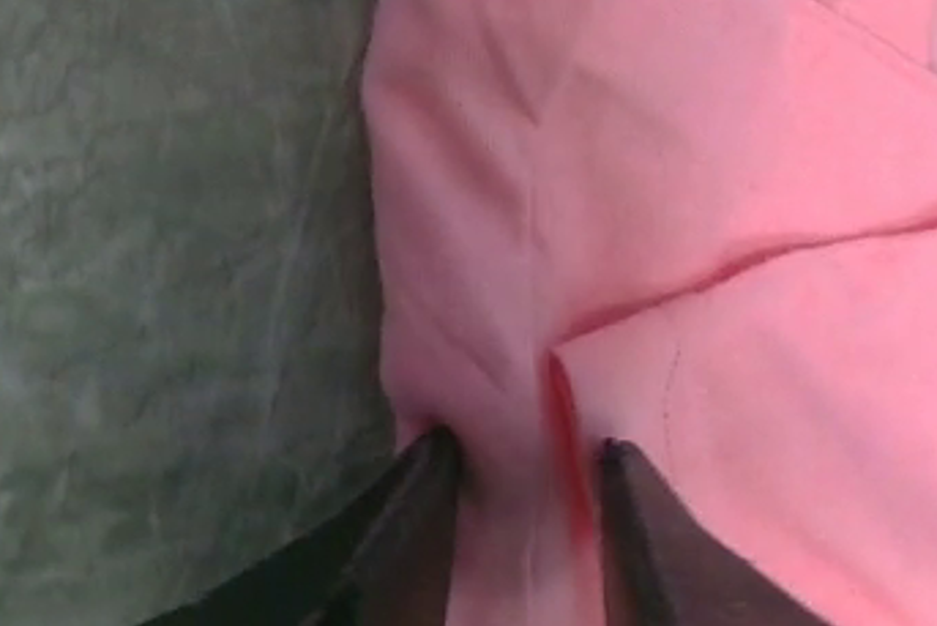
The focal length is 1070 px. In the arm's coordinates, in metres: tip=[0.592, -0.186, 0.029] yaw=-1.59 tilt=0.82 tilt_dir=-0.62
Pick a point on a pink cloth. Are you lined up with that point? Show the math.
Pink cloth: at (763, 189)
Spot straight below the gripper: (524, 459)
Offset right in the picture ≈ 0.041 m
Offset up in the picture ≈ 0.036 m
Picture right, in the arm's axes = (cos(yaw), sin(yaw)) = (cos(-1.59), sin(-1.59)) = (-0.019, -1.000)
Picture up, in the arm's axes = (-sin(yaw), cos(yaw)) = (1.000, -0.019)
Move = offset right × picture right + offset up × picture up = 0.041 × (-0.019, -1.000) + 0.036 × (1.000, -0.019) = (0.035, -0.042) m
Goal = tip + move = (0.592, -0.186) + (0.035, -0.042) = (0.627, -0.228) m
Length of the move = √(0.035² + (-0.042)²) = 0.055 m
Lined up (within 0.02 m)? 0.055 ≥ 0.02, so no
